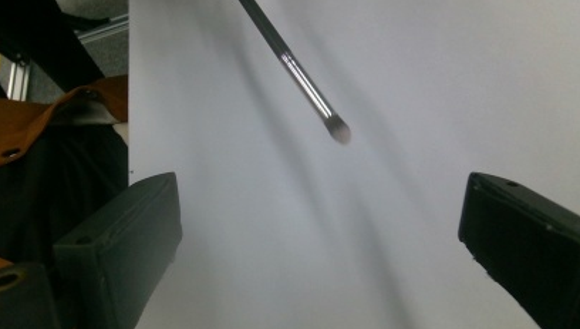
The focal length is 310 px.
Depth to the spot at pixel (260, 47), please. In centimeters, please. 23.2 cm
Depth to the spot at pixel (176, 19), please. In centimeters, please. 25.7 cm
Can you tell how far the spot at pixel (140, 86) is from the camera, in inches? 9.2 in
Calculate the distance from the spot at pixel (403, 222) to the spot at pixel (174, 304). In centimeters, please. 13.5 cm
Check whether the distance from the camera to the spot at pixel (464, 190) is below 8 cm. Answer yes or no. No
